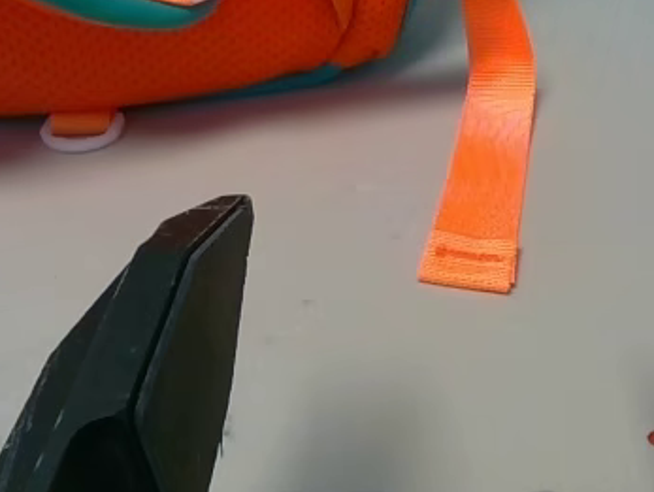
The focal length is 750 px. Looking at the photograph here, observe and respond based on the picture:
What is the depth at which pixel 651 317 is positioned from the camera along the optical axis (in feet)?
0.624

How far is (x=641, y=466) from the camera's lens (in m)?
0.159

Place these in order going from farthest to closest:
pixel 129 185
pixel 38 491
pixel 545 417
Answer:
pixel 129 185
pixel 545 417
pixel 38 491

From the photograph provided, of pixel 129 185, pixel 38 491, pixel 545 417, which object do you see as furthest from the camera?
pixel 129 185

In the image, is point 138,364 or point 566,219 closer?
point 138,364

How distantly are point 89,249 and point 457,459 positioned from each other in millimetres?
123

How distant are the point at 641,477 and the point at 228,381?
0.097 meters

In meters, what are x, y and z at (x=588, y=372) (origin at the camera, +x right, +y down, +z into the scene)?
(0.064, 0.031, 0.179)

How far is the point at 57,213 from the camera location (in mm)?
239

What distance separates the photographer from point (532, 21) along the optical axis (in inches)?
13.02

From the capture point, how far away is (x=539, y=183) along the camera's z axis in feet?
0.780

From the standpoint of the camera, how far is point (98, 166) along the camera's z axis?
25.9 cm

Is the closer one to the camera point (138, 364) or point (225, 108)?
point (138, 364)

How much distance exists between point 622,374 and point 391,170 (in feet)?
0.335

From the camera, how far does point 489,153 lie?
24.6 cm

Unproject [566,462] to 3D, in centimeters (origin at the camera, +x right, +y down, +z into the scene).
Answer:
(5.2, 4.7, 16.1)

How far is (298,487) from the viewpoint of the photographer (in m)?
0.164

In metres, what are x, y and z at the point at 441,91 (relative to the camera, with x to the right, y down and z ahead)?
(0.045, -0.060, 0.284)

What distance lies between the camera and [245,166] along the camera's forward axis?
9.93 inches

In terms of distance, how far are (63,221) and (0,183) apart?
0.034m

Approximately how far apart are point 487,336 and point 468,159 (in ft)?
0.249

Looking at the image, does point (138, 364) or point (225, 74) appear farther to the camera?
point (225, 74)

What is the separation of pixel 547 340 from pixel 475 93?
11.4cm
